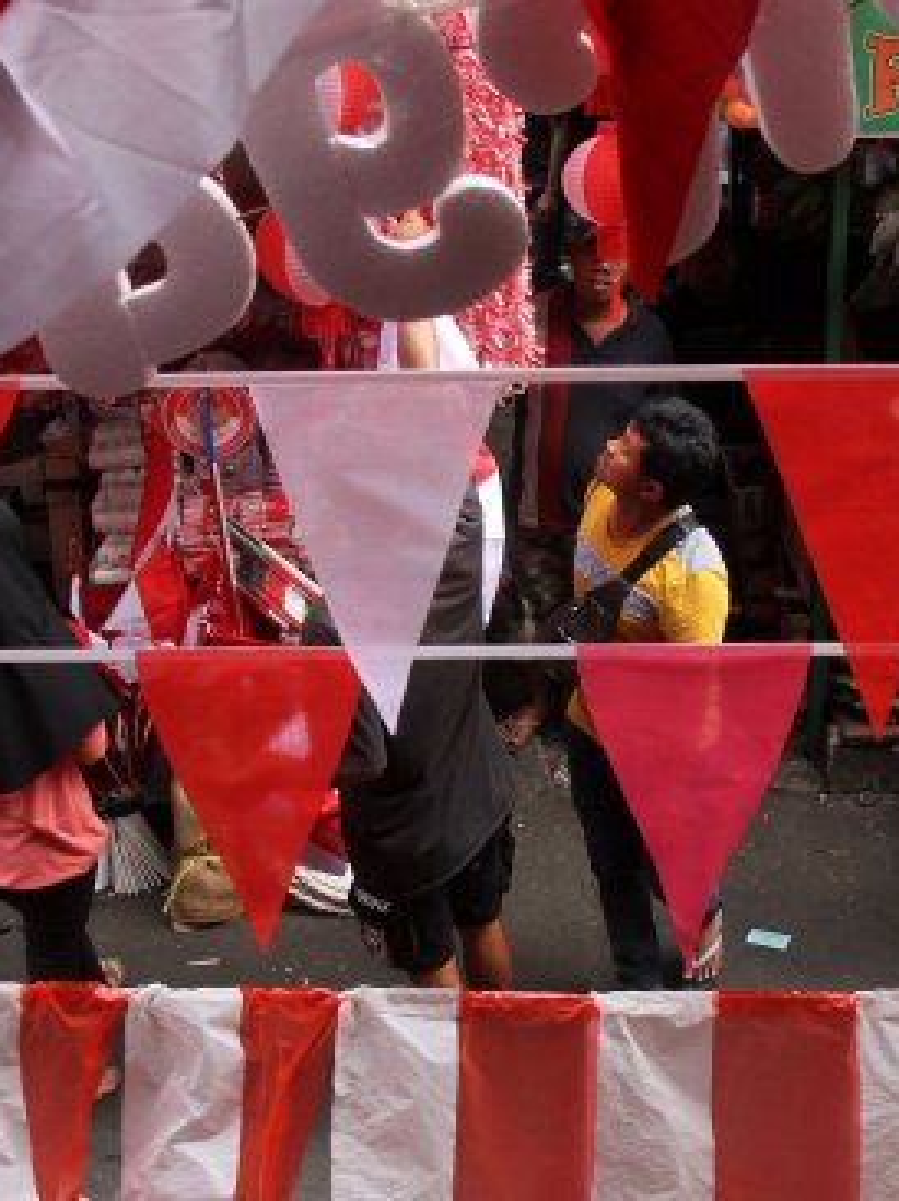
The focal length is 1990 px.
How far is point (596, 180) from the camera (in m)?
4.22
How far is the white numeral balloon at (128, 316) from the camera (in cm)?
221.1
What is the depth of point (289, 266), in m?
4.27
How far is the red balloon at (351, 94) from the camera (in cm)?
296.5
